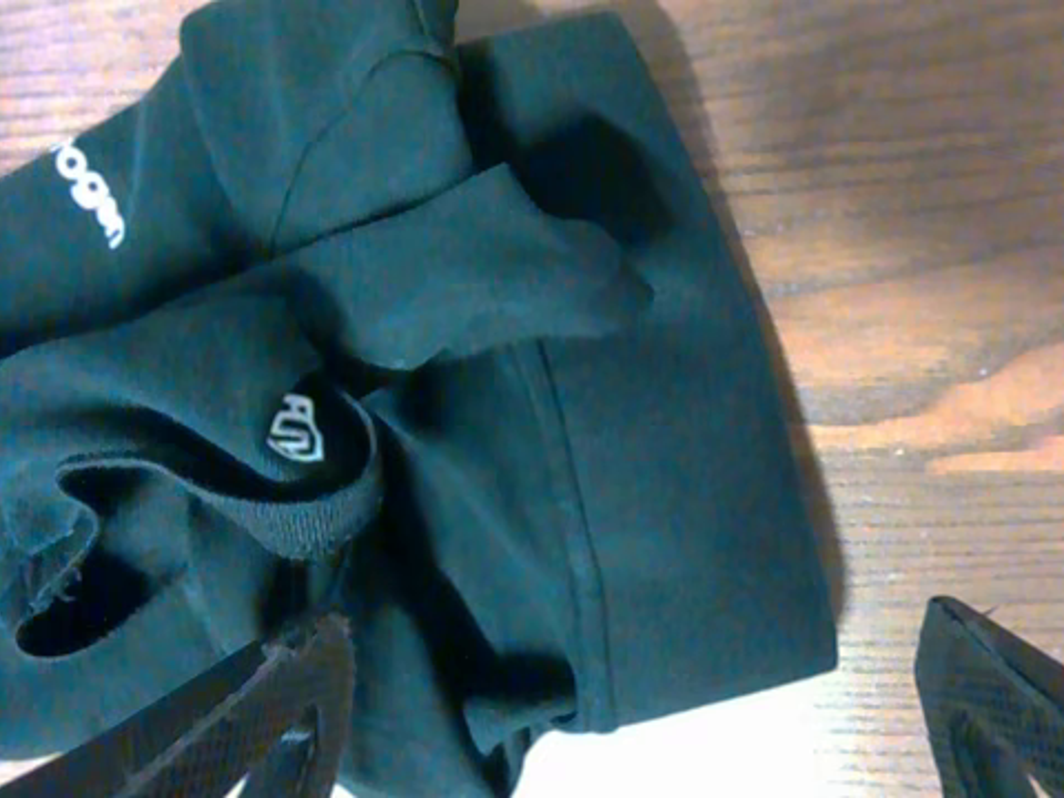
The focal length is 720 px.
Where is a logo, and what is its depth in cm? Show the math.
Position in the image: (293, 440)
Edges: (295, 395), (295, 459)
Size in pixels = 459 - 395 = 64 px
Actual size ~ 1.5 cm
Depth = focal length * actual size / size in pixels = 720 * 1.5 / 64 = 16.9 cm
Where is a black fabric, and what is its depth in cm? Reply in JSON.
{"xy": [382, 395], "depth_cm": 19.9}
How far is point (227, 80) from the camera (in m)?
0.188
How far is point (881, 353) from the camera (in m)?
0.196
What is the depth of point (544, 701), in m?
0.201
